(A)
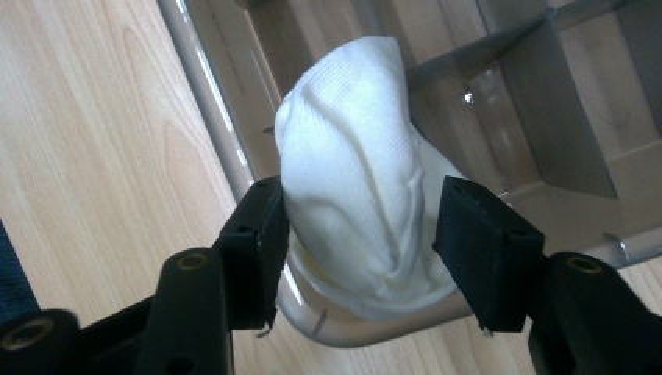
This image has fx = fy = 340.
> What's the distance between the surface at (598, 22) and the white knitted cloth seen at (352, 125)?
approx. 0.164m
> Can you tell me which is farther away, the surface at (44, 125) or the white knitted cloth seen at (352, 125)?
the surface at (44, 125)
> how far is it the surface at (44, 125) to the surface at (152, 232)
approx. 0.092m
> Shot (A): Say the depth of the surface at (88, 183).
approx. 0.202m
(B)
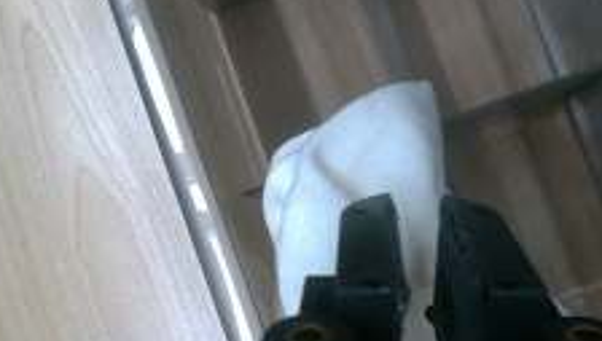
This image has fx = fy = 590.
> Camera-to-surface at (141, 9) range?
approx. 0.146m
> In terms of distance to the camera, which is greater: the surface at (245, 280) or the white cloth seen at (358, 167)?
the surface at (245, 280)
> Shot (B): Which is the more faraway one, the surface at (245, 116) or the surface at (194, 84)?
the surface at (245, 116)
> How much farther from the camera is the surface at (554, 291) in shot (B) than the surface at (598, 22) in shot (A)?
0.039m
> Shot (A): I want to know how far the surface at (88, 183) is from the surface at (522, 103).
approx. 0.246m
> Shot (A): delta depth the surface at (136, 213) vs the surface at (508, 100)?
approx. 0.027m
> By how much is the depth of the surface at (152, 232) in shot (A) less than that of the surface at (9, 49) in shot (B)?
0.036m
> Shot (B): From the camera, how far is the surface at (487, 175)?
approx. 0.211m
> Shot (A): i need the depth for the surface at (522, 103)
approx. 0.167m
